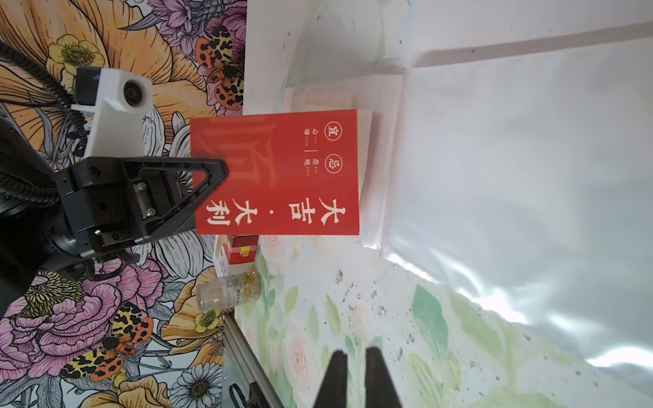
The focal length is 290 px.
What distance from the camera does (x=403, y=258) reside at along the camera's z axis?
0.772 ft

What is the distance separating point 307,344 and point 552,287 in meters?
0.321

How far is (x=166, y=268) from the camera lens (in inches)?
25.55

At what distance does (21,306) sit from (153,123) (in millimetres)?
358

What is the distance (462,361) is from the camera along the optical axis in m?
0.208

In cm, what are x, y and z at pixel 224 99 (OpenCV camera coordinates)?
(-21.4, -21.1, 64.4)

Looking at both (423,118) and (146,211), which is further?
(146,211)

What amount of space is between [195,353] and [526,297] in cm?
73.9

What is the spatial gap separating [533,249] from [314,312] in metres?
0.285

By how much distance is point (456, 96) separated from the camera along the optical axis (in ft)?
0.623

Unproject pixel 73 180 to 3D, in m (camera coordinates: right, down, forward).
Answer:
(-0.189, -0.017, 0.239)

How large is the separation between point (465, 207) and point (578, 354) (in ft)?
0.303

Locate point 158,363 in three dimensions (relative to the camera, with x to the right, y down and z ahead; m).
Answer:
(-0.357, 0.319, 0.676)

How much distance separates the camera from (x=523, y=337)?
170 mm

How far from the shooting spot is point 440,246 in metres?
0.204

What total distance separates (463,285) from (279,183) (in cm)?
15.8

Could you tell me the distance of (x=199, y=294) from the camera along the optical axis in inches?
19.01

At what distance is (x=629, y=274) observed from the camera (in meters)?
0.122

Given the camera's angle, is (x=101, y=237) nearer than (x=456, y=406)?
No

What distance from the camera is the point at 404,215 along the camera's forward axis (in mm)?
233

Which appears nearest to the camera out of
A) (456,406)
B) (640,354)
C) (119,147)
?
(640,354)

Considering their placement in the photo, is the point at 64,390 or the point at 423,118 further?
the point at 64,390

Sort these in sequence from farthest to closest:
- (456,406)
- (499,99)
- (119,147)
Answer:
(119,147) → (456,406) → (499,99)
